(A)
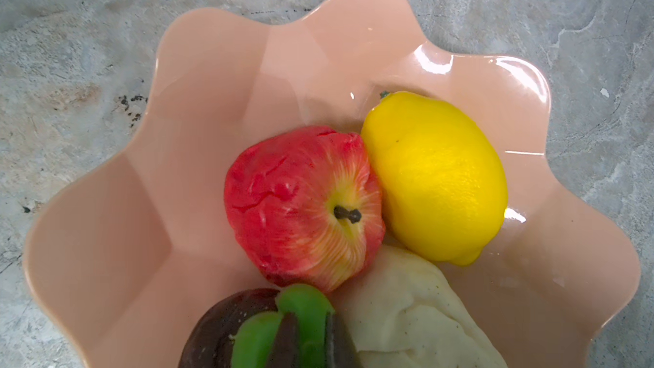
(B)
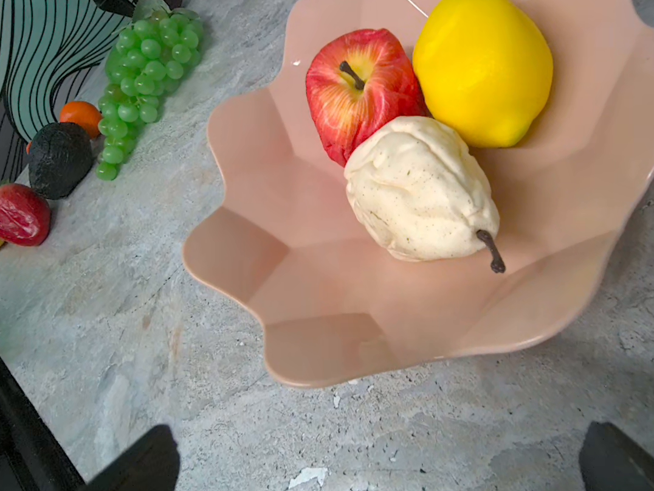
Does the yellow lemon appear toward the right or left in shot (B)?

Right

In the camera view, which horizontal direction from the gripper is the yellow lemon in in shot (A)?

Right

